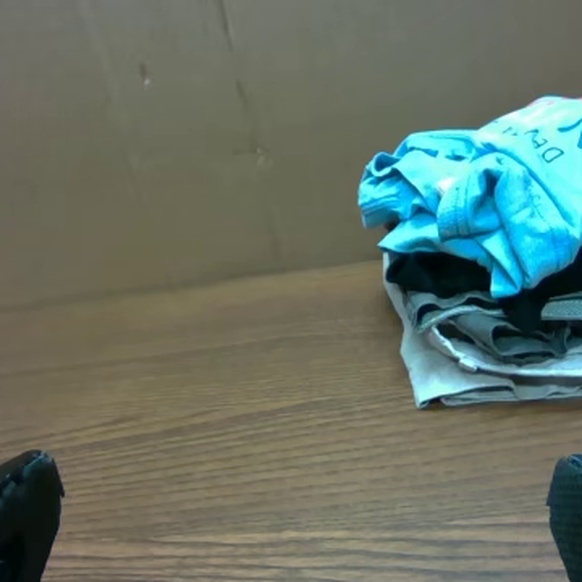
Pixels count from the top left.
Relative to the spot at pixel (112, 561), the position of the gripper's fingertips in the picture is higher.
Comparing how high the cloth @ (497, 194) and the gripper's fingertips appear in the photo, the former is higher.
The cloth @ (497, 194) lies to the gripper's right.
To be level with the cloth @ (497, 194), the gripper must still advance 254 mm.
